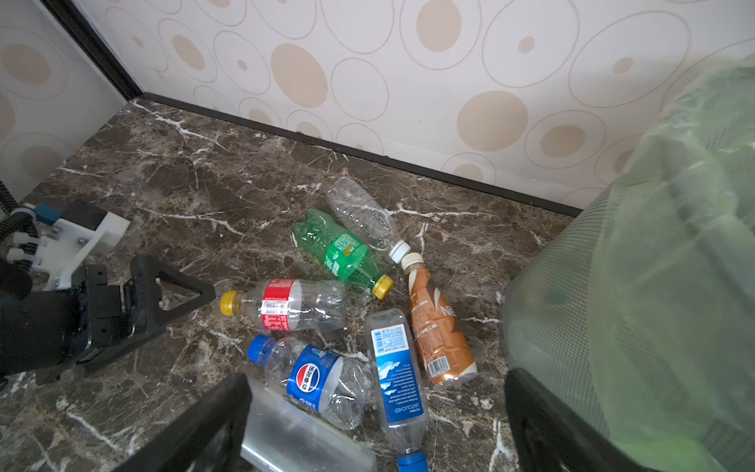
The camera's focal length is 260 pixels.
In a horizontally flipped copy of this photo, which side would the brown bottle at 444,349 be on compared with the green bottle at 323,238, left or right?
left
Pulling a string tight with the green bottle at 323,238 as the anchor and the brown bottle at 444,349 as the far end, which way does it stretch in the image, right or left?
right
